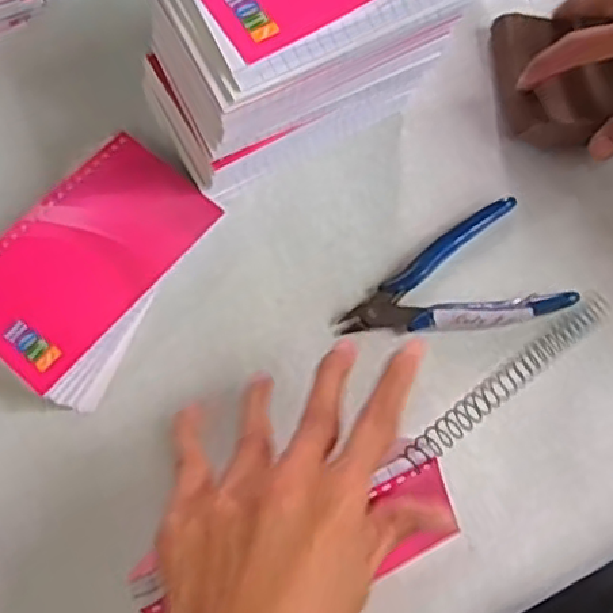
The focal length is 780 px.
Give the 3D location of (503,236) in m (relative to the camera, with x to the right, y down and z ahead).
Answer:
(0.113, -0.040, 0.433)

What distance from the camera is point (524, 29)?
1.514 ft

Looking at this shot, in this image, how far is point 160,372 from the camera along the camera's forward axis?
16.64 inches

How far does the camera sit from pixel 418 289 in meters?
0.423

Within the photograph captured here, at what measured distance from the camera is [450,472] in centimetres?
39.2

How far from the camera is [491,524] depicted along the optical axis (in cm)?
38.2

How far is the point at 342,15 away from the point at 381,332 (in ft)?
0.527

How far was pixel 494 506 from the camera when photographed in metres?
0.385

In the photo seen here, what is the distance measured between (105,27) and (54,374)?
0.216 meters

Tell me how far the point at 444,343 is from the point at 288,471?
145 millimetres

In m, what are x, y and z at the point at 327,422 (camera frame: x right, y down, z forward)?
(0.011, 0.048, 0.331)

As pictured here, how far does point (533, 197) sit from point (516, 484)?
0.535 feet

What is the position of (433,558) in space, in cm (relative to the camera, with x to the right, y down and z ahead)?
(6.3, 12.1, 37.9)

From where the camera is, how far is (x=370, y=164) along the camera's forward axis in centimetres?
45.6

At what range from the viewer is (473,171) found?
0.449m

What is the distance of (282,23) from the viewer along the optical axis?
35.3 centimetres

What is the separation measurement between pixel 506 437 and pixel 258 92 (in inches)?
8.21
